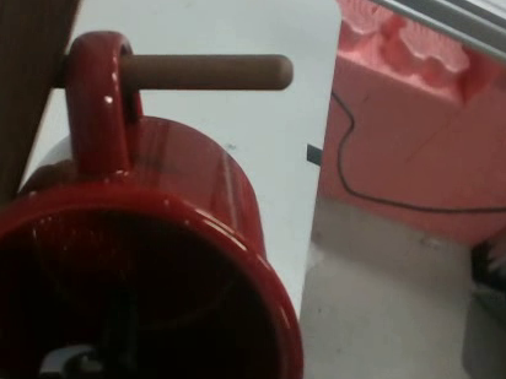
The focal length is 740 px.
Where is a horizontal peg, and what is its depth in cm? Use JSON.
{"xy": [213, 72], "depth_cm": 18.9}
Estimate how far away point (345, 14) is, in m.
1.073
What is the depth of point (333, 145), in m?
1.220
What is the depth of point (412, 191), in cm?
126.6
